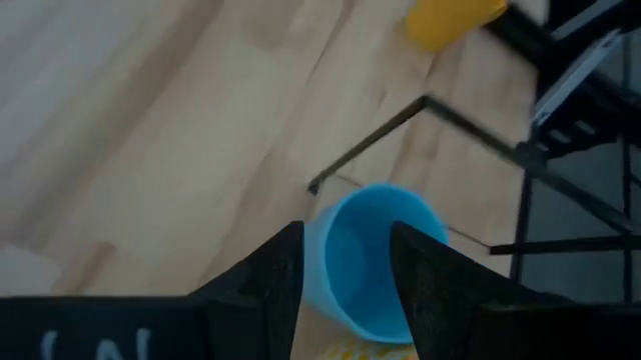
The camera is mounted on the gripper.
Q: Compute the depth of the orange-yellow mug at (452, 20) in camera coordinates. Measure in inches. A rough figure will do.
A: about 16 inches
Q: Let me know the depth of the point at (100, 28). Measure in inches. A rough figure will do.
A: about 12 inches
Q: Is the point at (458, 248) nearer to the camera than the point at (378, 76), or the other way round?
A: the point at (458, 248)
